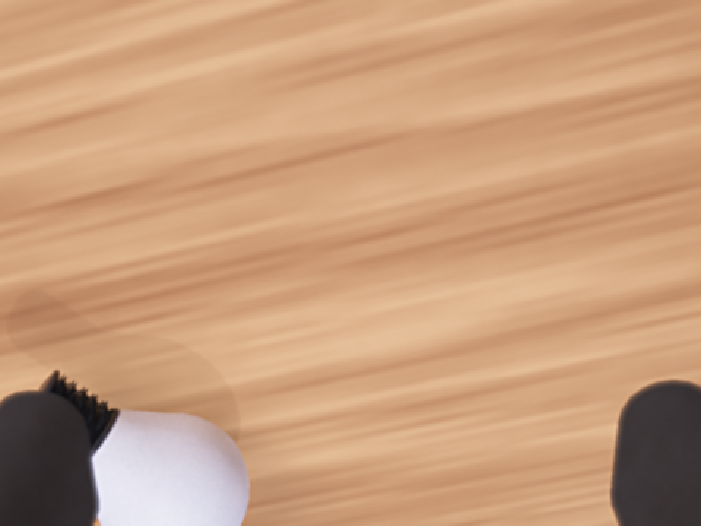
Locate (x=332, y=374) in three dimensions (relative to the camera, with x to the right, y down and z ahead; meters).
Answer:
(-0.004, 0.027, 0.215)

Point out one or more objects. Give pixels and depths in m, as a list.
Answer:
- bulb (159,465): 0.194 m

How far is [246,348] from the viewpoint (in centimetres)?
21.3

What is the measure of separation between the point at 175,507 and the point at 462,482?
0.243ft

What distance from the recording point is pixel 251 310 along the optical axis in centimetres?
20.8

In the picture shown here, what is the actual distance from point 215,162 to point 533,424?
9.9 centimetres

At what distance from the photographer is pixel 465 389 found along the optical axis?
0.708 feet

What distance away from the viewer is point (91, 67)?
0.19 metres

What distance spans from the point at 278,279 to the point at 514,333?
0.06 meters

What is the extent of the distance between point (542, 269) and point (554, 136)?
31mm

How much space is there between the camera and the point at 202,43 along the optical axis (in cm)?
18.3

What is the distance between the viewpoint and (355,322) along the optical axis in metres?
0.21

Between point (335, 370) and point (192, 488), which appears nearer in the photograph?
point (192, 488)

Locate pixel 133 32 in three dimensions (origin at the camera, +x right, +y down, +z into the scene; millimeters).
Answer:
(-44, -46, 183)

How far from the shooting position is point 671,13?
178 mm

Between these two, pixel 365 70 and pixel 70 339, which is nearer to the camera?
pixel 365 70

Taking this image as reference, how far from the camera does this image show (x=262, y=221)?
199 millimetres
